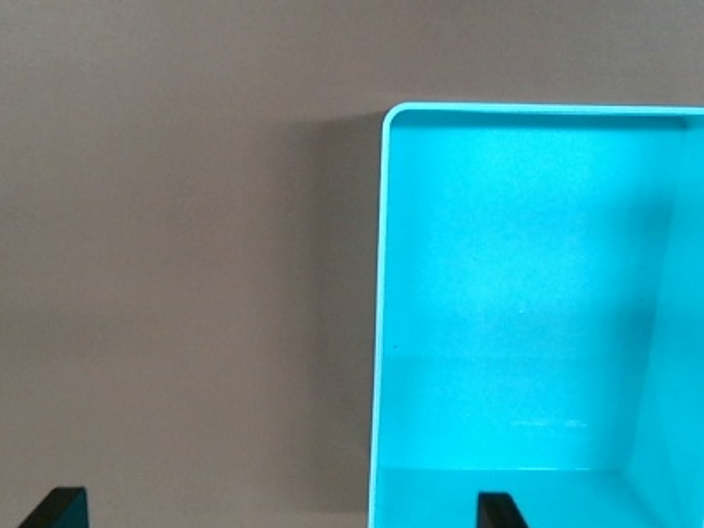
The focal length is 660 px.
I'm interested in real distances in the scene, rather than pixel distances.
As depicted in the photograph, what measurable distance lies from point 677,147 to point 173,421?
1.462 feet

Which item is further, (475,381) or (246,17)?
(475,381)

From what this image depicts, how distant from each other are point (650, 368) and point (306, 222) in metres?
0.298

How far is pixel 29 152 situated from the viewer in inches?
18.85

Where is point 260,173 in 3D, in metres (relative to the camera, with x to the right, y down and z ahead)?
(-0.068, -0.067, 0.488)

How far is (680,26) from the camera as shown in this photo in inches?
18.36

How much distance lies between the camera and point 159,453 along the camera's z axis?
55.1 centimetres

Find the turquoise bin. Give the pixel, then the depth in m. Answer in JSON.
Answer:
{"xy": [551, 315], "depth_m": 0.523}

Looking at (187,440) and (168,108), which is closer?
(168,108)

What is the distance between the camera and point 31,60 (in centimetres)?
46.1

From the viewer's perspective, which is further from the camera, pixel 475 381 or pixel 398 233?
pixel 475 381

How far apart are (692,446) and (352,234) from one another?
285 mm

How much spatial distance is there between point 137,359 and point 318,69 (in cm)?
26.8

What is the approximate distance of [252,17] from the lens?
45.7 centimetres

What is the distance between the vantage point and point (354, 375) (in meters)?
0.534

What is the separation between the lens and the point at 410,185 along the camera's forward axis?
0.493 m

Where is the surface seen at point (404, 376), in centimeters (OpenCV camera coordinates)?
(4.2, 9.1, 53.6)

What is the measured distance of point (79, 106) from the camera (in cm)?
47.1
